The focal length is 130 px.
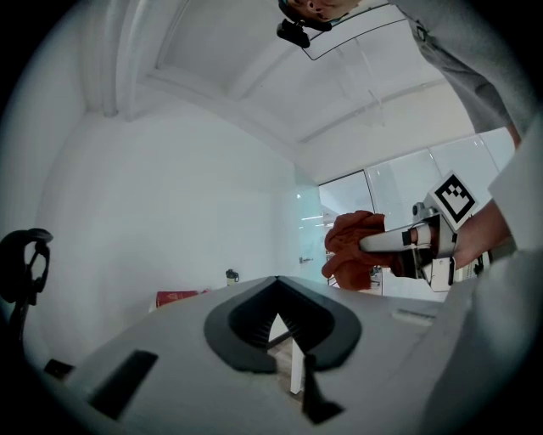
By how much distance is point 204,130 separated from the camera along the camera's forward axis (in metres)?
1.061

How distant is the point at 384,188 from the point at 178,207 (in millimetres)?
2975

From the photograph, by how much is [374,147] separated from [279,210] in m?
2.151

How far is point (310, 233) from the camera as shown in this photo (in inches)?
73.49

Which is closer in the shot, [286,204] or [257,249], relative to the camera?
[257,249]

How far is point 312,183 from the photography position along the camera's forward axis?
2.266m

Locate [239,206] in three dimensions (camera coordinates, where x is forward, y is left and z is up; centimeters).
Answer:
(118.6, 31.7, 9.8)

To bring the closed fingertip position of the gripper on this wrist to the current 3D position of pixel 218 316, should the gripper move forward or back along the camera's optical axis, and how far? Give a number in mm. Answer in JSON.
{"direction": "back", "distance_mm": 54}

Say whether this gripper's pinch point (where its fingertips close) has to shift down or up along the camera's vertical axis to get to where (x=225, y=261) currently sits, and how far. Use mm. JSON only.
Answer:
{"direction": "down", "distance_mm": 316}

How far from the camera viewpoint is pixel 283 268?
1.376 metres

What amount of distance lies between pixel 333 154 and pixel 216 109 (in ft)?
7.112

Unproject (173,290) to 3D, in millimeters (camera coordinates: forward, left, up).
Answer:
(682, 693, -520)

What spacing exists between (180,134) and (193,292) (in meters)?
1.327

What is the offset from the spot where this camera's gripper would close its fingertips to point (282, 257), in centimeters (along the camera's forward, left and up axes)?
(129.2, -10.3, -41.5)

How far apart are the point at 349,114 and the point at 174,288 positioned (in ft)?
10.633

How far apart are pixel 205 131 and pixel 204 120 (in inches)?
6.55

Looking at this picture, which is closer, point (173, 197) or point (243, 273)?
point (173, 197)

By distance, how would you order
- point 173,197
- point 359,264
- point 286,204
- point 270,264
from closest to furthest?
point 359,264 → point 173,197 → point 270,264 → point 286,204

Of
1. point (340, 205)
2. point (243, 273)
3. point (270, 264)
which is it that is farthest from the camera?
point (340, 205)

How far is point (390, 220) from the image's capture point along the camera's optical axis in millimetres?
1784

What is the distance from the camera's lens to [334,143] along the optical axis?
2172 mm

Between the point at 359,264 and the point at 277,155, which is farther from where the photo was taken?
the point at 277,155

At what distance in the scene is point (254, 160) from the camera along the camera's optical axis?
4.695 feet

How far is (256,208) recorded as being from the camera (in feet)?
4.304

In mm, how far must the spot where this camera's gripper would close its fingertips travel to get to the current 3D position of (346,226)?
124

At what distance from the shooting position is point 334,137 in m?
2.126

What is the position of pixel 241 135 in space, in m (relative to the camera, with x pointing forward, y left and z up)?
(1.373, 0.383, 0.977)
